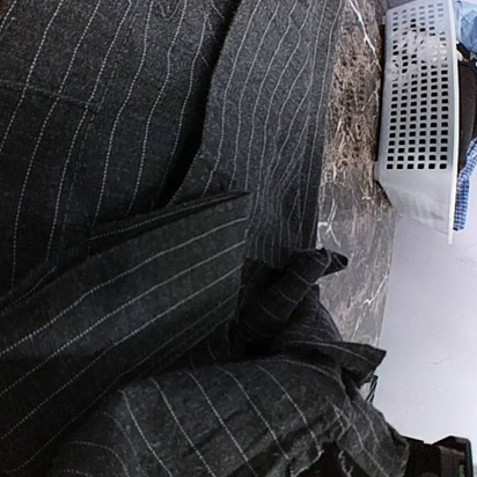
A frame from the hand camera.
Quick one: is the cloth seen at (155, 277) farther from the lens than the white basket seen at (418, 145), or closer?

closer

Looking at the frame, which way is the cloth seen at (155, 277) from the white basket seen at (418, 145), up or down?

down

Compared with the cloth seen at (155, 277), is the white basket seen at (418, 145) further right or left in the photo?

right

